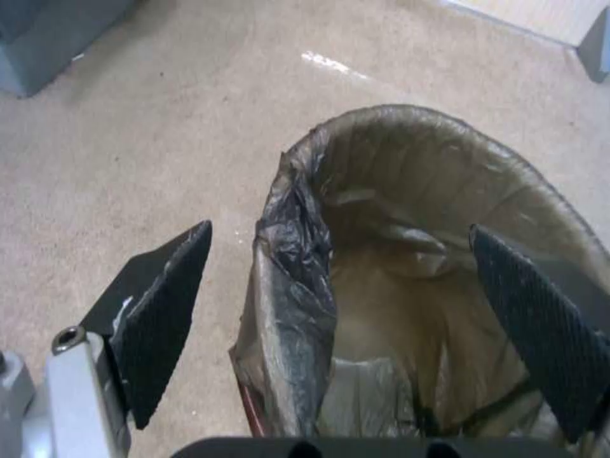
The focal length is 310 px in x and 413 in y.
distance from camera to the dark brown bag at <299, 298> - 16.5 centimeters
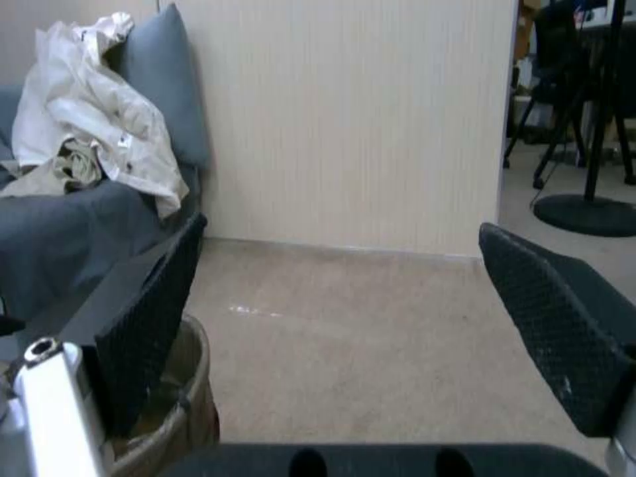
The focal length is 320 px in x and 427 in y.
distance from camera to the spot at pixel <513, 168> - 226.1 centimeters
